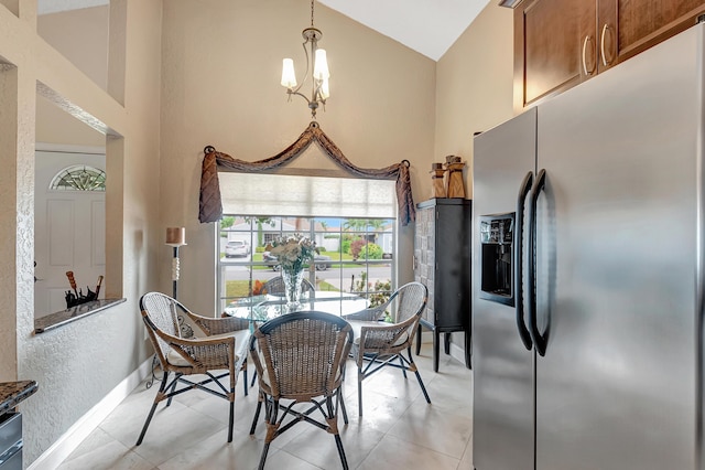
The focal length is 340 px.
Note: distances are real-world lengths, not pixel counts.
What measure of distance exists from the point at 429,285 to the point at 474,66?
91.3 inches

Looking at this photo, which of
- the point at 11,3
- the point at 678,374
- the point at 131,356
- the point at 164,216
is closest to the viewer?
the point at 678,374

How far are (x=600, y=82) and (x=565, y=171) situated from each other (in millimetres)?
302

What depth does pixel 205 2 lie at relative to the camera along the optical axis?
3787mm

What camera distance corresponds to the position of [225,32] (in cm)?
383

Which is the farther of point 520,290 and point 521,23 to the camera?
point 521,23

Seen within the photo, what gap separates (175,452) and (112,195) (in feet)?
6.56

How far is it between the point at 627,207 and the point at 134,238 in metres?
3.47

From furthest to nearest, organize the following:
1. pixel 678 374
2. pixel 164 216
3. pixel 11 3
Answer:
1. pixel 164 216
2. pixel 11 3
3. pixel 678 374

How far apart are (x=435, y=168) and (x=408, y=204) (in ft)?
1.85

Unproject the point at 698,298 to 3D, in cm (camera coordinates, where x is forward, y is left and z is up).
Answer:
(85, -87, -16)

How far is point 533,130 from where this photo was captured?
1.42m

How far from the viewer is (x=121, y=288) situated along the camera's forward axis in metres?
2.86

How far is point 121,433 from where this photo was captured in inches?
94.0

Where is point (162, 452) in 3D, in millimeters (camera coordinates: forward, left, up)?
(2174, 1211, -1386)

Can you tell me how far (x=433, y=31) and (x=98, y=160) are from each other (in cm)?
403

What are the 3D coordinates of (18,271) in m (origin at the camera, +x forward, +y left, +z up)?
(1.71, 1.68, -0.19)

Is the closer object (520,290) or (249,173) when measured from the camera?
(520,290)

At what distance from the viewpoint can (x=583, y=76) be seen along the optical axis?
1473mm

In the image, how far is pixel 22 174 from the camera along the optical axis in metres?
1.75

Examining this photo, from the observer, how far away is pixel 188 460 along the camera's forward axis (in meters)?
2.10

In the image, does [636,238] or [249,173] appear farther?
[249,173]

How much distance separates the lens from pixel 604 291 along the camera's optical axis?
3.64 ft
